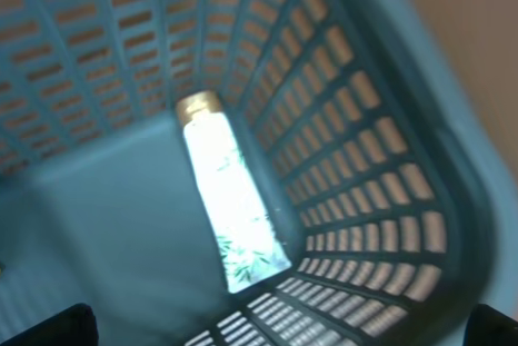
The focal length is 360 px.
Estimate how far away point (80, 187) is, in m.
0.38
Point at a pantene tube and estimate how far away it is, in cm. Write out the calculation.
Location: (253, 257)
Edges: (182, 100), (261, 280)
Span in pixels = sqrt((261 - 182)**2 + (280 - 100)**2) = 197 px
Physical span ~ 21.1 cm
Depth = focal length * physical span / span in pixels = 360 * 21.1 / 197 = 38.6 cm
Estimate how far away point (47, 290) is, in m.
0.35
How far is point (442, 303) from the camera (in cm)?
19.3
